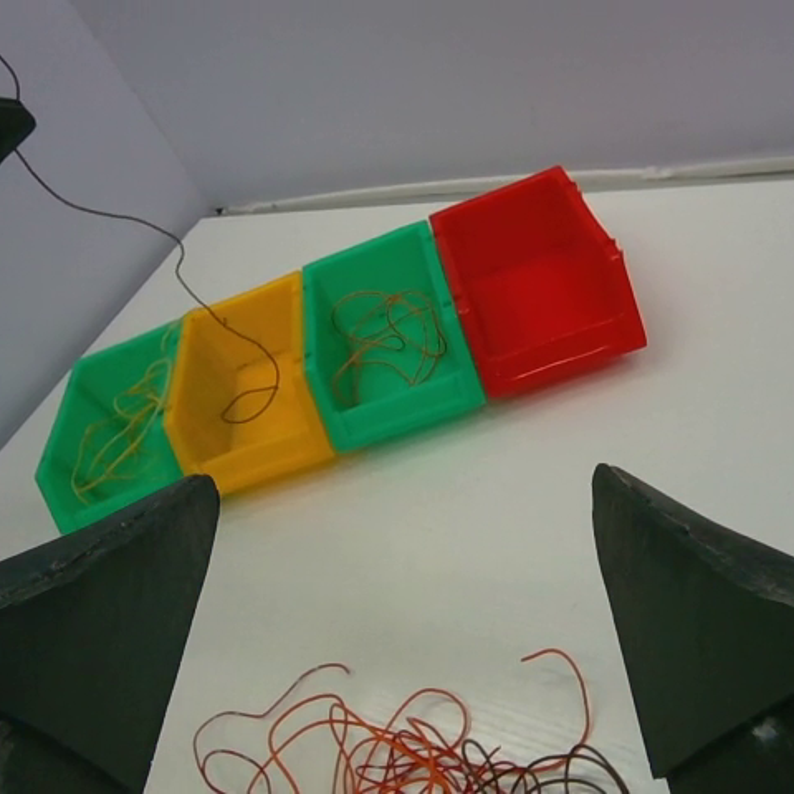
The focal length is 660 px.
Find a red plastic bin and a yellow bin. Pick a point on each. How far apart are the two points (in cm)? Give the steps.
Red plastic bin: at (538, 273), depth ≈ 57.8 cm
Yellow bin: at (225, 376), depth ≈ 61.8 cm
Offset across the image ≈ 30.2 cm
Depth offset = 61.8 − 57.8 = 4.0 cm
Total distance = √(offset across the image² + depth offset²) = √(30.2² + 4.0²) = 30.5 cm
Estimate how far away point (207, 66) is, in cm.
76.0
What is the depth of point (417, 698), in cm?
38.0
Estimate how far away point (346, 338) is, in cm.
59.3
